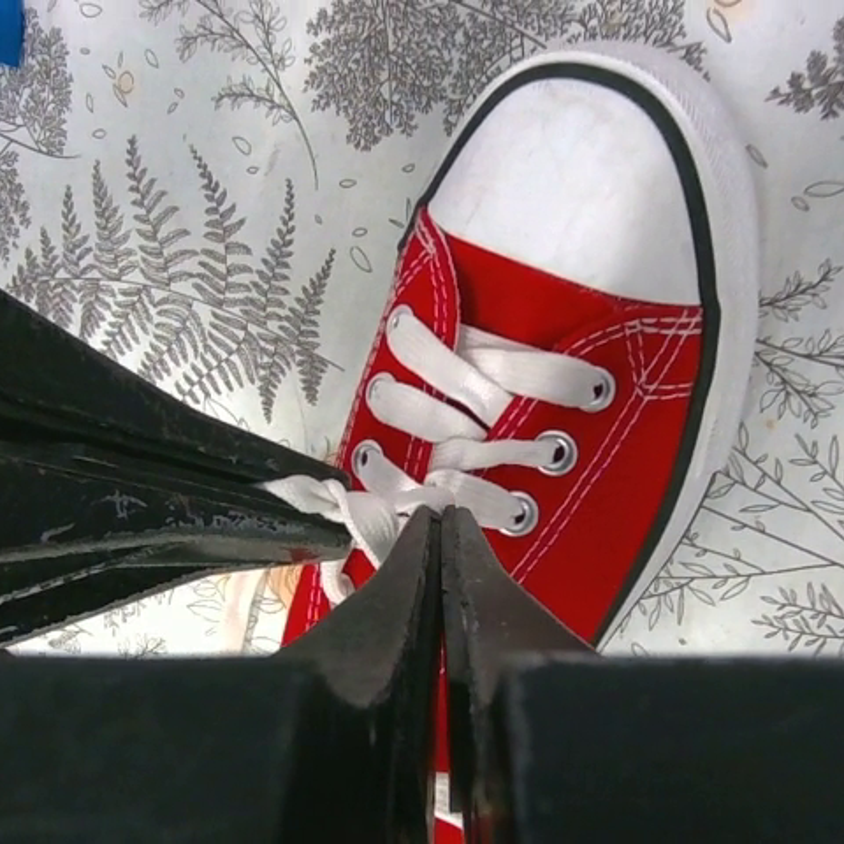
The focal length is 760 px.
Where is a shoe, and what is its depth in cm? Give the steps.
Location: (551, 391)
Edge pixels: (389, 302), (713, 472)
Apparent span = √((713 − 389)² + (472 − 302)²) = 366 px
Physical span ≈ 8.4 cm
Depth = focal length × physical span / apparent span = 760 × 8.4 / 366 = 17.4 cm
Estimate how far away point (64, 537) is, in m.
0.112
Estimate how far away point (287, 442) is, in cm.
25.2
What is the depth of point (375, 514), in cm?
15.8
